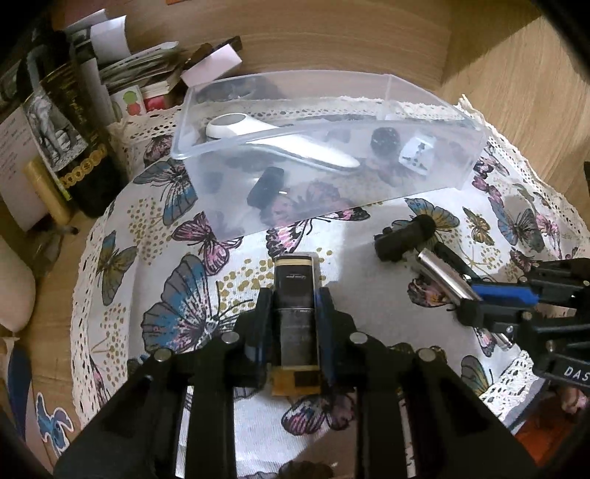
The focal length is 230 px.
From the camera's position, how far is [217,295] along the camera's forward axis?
0.124m

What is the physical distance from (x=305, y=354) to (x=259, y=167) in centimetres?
9.5

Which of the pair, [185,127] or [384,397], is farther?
[185,127]

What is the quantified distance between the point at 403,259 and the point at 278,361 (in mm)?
103

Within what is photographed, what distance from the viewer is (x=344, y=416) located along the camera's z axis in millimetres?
85

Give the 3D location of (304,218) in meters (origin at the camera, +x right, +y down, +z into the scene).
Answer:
(0.006, -0.014, 0.157)

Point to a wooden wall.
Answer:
(332, 32)

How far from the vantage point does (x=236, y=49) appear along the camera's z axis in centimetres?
23.4

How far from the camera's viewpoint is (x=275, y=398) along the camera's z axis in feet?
0.300

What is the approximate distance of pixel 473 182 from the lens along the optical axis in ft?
0.678

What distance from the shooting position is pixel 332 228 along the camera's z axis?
0.509ft

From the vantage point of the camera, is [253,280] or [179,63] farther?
[179,63]

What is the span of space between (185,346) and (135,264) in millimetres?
73

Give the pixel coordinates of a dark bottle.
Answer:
(70, 121)

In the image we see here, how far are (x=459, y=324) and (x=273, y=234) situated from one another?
5.54 inches

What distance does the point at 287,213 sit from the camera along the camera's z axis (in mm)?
147

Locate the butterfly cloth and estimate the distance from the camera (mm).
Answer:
(176, 305), 117 mm

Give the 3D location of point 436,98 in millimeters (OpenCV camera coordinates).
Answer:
(156, -155, 179)

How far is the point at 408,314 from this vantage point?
0.389ft

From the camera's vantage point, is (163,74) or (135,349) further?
(163,74)

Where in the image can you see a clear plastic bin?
(324,147)
